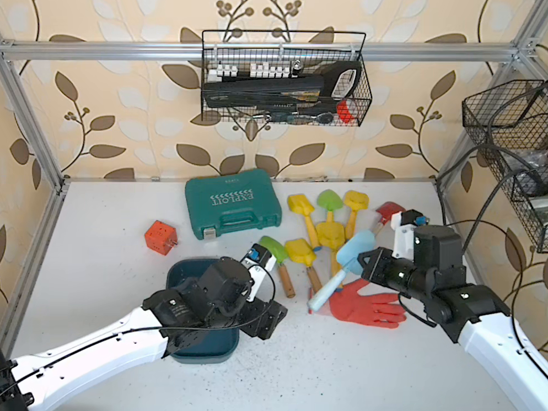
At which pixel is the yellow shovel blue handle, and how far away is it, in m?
(298, 203), 1.155 m
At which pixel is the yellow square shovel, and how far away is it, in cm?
(299, 252), 102.6 cm
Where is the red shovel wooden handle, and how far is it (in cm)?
(387, 209), 114.1 cm
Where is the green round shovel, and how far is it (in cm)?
(278, 249), 105.1 cm
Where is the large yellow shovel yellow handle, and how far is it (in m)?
(331, 236), 1.053 m
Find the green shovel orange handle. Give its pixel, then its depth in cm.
(328, 200), 117.2 cm
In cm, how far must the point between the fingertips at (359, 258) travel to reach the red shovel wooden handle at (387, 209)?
38.8
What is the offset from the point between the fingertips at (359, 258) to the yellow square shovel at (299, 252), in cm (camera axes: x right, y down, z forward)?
-8.2, 0.5, 20.7
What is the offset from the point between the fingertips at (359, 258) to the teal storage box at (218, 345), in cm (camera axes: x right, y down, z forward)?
-28.4, 18.2, 1.8
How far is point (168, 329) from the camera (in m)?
0.538
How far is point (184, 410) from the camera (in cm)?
82.6
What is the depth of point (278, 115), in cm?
88.8
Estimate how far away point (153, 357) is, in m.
0.537
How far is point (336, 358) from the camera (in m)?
0.893
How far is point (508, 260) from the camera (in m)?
1.001
